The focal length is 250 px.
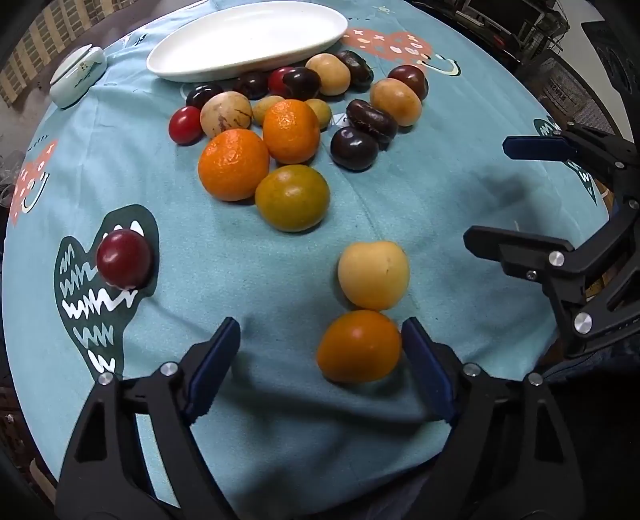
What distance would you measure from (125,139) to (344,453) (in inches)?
12.42

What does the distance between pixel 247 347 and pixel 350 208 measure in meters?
0.104

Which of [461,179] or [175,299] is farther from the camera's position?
[461,179]

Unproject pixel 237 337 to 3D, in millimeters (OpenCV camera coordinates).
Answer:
(-40, 40, 110)

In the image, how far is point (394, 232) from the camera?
0.494ft

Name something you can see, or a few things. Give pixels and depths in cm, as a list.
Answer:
- small round orange fruit (359, 346): 10.5 cm

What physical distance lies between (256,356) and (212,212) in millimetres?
95

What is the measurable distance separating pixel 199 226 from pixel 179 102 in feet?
0.503

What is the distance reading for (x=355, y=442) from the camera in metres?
0.107

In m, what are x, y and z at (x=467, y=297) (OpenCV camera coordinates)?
(0.096, 0.029, 0.137)

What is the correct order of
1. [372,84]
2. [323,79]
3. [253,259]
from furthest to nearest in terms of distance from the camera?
[372,84], [323,79], [253,259]

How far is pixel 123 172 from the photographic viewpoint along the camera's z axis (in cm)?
15.6

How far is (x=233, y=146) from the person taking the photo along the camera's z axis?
0.125 meters

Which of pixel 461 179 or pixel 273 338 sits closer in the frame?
pixel 273 338

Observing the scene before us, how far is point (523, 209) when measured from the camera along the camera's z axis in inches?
6.39

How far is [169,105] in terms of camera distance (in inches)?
7.07

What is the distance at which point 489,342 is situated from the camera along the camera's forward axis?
12.5cm

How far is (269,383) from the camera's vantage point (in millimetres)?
119
